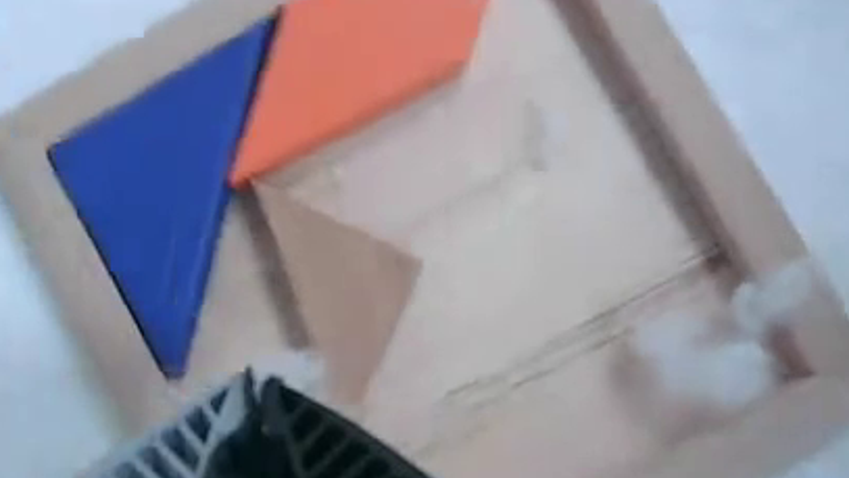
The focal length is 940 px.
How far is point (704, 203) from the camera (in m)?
0.170
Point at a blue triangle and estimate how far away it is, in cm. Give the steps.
Position in the image: (140, 174)
Edge pixels: (48, 153), (226, 199)
Size in the image = √((226 − 48)² + (199 − 153)²) = 184 px
Real size ≈ 3.5 cm
Distance from the camera = focal length × real size / size in the image = 940 × 3.5 / 184 = 17.9 cm
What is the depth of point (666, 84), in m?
0.170
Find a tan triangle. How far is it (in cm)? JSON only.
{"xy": [349, 278], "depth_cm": 17.6}
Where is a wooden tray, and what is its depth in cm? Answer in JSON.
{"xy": [572, 190], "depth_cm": 17.3}
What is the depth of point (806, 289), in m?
0.168
